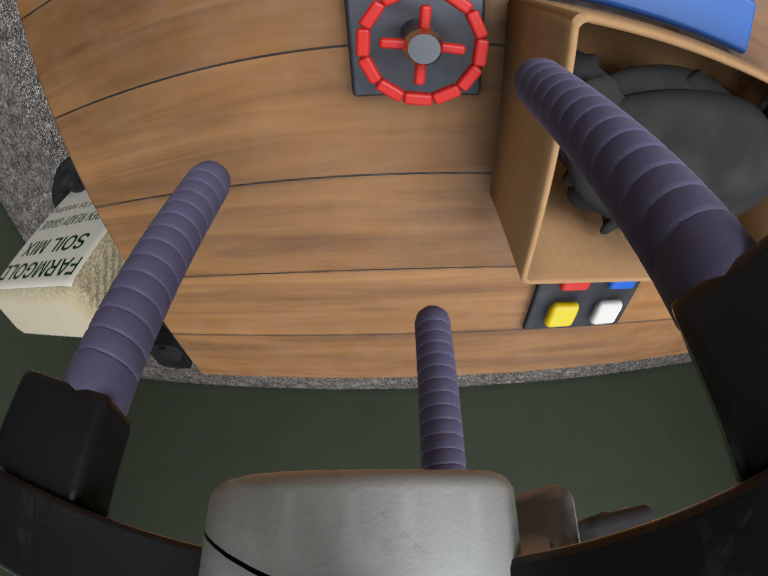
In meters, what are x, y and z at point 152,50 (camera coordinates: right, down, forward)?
(-0.229, -0.235, 0.274)

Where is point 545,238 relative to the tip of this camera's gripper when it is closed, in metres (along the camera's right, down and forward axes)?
(0.155, -0.015, 0.207)

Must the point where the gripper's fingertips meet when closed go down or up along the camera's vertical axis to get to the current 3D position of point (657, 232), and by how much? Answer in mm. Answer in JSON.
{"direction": "down", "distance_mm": 26}

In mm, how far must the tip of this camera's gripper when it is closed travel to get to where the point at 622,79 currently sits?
240

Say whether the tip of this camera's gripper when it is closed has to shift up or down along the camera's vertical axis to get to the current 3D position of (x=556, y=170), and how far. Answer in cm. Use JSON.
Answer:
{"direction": "up", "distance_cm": 9.4}

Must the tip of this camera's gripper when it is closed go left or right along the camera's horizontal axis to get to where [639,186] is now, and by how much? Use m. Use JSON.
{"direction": "right", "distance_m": 0.036}

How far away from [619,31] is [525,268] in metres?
0.252

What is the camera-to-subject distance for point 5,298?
71.9 centimetres

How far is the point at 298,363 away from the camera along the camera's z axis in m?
0.662

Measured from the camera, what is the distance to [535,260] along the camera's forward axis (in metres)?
0.323

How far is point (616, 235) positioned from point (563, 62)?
229mm

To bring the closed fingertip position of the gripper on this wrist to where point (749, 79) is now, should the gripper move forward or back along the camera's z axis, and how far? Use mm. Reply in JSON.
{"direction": "forward", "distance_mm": 107}

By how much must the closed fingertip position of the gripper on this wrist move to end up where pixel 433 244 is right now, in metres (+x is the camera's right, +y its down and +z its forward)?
(0.058, -0.020, 0.323)

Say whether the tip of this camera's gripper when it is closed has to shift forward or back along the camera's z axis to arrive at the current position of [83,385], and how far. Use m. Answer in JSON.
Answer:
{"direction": "back", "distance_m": 0.079}

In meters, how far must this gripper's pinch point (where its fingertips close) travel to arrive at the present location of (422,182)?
0.275

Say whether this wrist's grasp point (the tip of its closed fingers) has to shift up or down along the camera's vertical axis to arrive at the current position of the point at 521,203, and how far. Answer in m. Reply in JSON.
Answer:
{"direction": "up", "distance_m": 0.036}

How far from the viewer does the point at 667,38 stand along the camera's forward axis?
0.151 m

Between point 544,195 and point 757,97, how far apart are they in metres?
0.380

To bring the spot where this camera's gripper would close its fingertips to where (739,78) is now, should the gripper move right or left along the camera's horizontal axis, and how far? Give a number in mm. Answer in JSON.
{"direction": "right", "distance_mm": 405}

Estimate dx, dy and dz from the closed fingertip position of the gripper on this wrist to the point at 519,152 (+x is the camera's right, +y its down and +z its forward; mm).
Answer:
(109, -78, 147)
